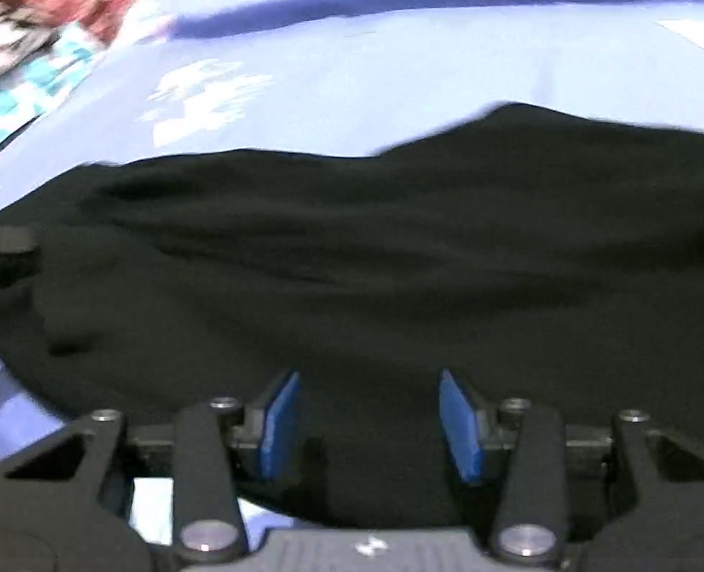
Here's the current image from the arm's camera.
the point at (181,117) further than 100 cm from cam No
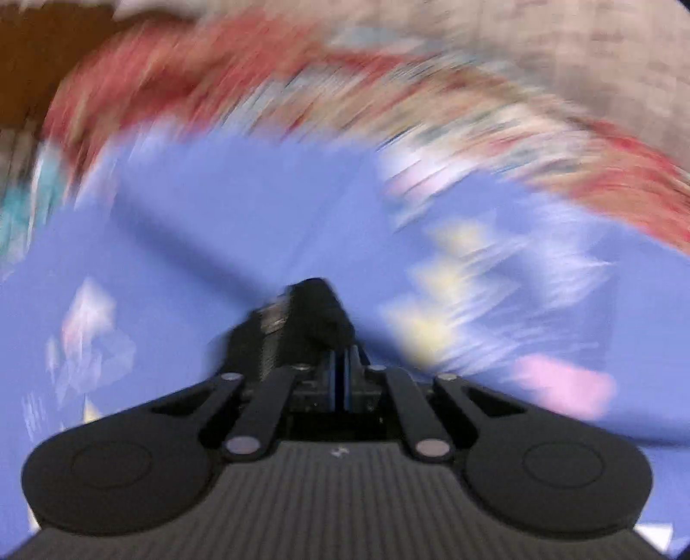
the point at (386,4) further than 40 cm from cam Yes
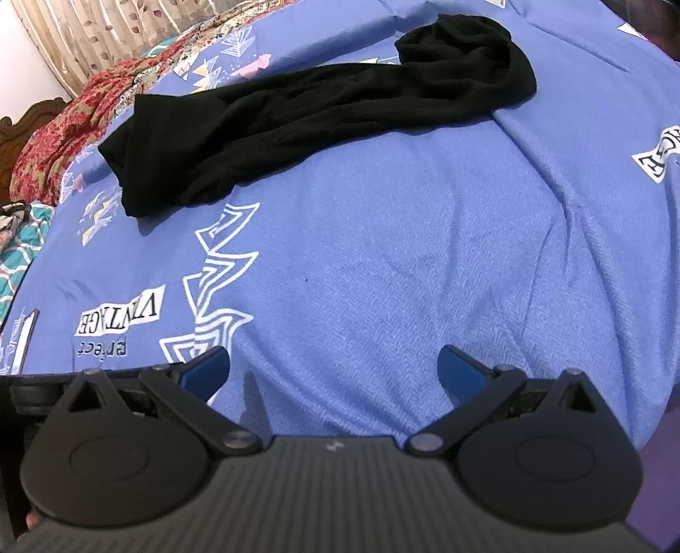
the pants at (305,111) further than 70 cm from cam No
